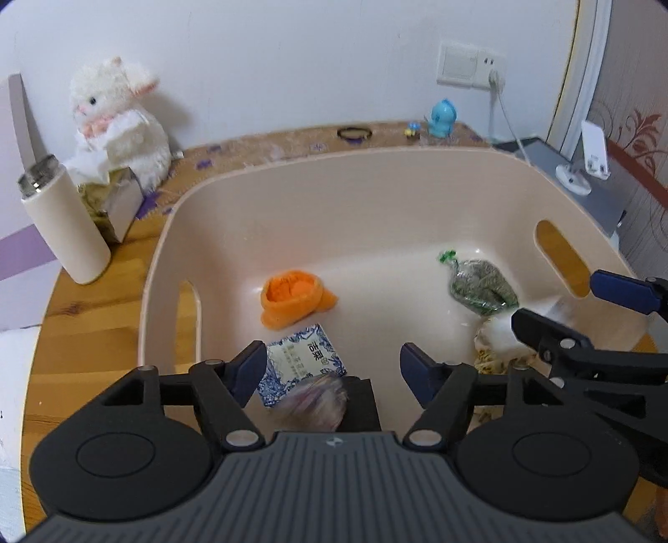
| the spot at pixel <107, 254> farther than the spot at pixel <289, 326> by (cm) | 5.1 |
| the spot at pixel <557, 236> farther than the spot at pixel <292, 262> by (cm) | 6.5 |
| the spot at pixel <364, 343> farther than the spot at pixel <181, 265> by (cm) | 6.8 |
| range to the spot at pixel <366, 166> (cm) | 22.9 |
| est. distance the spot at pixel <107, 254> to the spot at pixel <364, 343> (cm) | 31.8 |
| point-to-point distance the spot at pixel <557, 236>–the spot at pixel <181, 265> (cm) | 43.5 |
